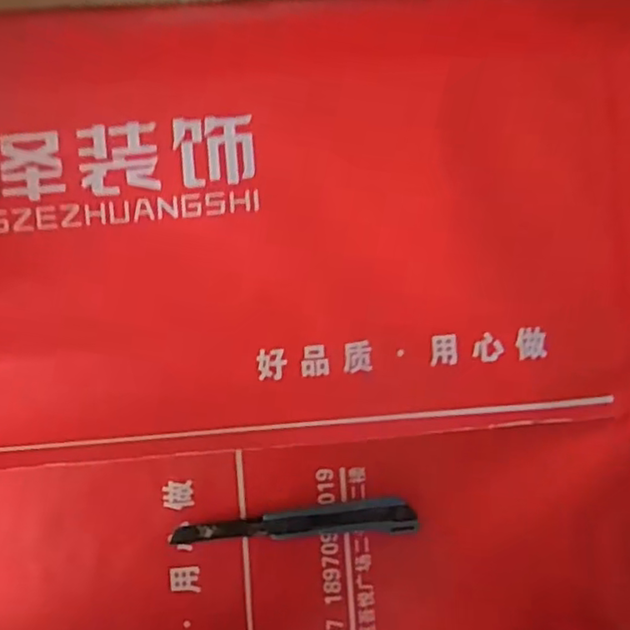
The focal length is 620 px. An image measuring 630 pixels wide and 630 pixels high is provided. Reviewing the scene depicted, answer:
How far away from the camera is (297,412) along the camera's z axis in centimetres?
59.8

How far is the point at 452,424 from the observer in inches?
23.56

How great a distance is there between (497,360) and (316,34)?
348 millimetres

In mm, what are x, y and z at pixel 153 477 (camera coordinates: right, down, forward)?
(-155, 156, 594)

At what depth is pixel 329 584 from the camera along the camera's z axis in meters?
0.60

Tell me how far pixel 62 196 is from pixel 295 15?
10.90 inches

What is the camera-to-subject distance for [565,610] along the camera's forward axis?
61.3 centimetres

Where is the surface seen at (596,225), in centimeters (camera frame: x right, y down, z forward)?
(26.6, -8.5, 58.5)

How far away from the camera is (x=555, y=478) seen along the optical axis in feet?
1.97

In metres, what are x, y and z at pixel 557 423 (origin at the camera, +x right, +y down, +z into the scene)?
(0.237, 0.106, 0.604)

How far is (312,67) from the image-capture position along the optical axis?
22.36 inches

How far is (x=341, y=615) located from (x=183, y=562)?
161 mm

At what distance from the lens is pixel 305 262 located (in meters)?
0.59

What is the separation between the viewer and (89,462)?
1.955 ft

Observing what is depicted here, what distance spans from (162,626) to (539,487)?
15.41 inches

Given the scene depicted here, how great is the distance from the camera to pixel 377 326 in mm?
595

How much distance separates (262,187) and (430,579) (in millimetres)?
414

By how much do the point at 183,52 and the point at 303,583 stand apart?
1.696 ft
